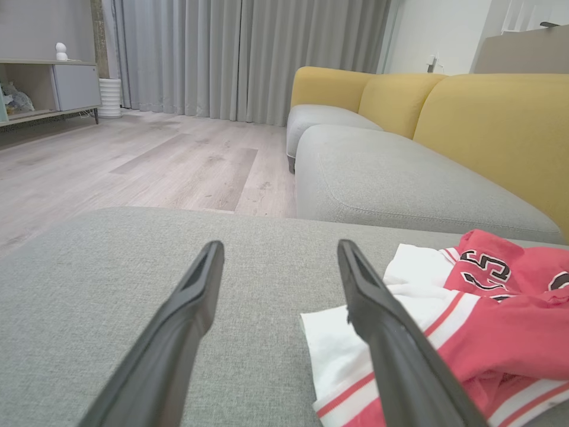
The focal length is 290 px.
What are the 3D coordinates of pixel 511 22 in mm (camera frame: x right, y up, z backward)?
(1163, 978, -1476)

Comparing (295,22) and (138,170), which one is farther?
(295,22)

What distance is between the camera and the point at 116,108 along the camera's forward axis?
2807mm

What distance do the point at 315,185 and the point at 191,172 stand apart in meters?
1.076

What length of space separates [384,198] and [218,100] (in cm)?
327.1

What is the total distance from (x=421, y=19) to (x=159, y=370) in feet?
9.790

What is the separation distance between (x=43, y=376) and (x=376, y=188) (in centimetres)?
62.3

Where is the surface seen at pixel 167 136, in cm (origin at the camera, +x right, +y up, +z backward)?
(-96.1, 63.0, -237.4)

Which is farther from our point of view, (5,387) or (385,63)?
(385,63)

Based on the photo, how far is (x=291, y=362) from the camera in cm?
19.4

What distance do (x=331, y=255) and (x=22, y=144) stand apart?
91.38 inches

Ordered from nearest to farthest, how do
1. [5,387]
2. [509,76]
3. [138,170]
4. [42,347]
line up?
[5,387] → [42,347] → [509,76] → [138,170]

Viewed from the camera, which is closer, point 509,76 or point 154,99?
point 509,76

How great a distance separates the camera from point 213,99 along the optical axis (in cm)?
344.6

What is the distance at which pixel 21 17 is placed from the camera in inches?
78.58

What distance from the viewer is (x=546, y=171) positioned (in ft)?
2.477

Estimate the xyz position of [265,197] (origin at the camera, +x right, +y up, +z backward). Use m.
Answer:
(-0.095, 0.082, -1.462)

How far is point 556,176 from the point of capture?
2.367ft

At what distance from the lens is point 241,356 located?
19.6 centimetres

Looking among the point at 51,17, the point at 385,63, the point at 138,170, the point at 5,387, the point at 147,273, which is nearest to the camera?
the point at 5,387

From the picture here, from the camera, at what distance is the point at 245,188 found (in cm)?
153.3

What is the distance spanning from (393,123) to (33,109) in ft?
8.083

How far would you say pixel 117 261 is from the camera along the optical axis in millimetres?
282
